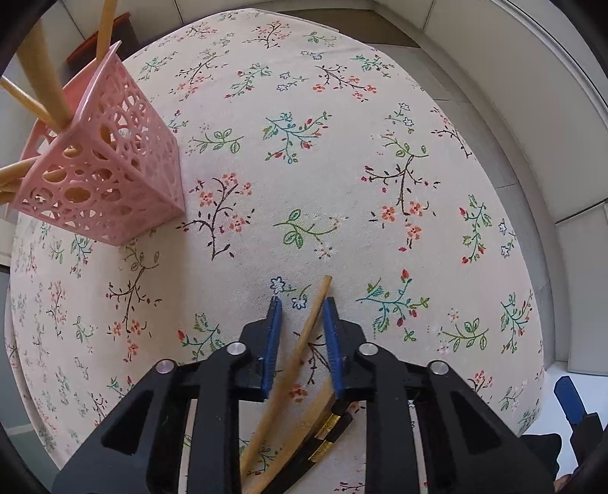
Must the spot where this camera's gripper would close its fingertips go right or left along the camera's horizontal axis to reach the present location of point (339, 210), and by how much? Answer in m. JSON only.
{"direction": "right", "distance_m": 0.021}

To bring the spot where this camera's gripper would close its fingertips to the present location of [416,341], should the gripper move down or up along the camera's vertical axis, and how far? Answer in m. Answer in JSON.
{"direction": "down", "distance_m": 0.020}

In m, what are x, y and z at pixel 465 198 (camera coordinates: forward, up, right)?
(0.138, 0.036, 0.117)

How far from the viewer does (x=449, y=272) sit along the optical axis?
0.13m

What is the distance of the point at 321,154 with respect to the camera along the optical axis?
0.14 metres

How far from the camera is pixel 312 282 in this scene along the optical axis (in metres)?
0.13

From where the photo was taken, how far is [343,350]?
79mm

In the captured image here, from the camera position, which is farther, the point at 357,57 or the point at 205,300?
the point at 357,57

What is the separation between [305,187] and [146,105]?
11.6 centimetres

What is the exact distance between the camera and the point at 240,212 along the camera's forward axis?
136mm

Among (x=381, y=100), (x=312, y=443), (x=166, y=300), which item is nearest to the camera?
(x=312, y=443)

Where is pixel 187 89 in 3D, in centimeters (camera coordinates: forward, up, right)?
(16.1, 14.8, -10.8)

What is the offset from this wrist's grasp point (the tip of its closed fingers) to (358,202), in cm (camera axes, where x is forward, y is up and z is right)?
(0.6, 6.2, 3.3)

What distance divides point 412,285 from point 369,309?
0.03 metres

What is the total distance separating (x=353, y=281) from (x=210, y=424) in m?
0.10

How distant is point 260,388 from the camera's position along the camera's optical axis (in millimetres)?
64

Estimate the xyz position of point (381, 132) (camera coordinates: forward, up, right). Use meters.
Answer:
(0.148, 0.084, 0.056)

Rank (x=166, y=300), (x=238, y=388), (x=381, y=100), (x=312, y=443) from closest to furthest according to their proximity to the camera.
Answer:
1. (x=238, y=388)
2. (x=312, y=443)
3. (x=166, y=300)
4. (x=381, y=100)

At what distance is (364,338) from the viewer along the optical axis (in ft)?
0.29

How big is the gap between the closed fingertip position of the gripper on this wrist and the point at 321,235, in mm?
44

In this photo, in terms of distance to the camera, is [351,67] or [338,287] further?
[351,67]

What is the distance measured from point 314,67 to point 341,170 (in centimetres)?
11.7

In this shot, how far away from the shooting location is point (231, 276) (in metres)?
0.13

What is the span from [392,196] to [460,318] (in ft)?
0.30

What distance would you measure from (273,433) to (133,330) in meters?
0.11

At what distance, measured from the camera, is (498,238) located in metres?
0.13

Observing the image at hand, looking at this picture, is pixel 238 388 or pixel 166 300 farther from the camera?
pixel 166 300
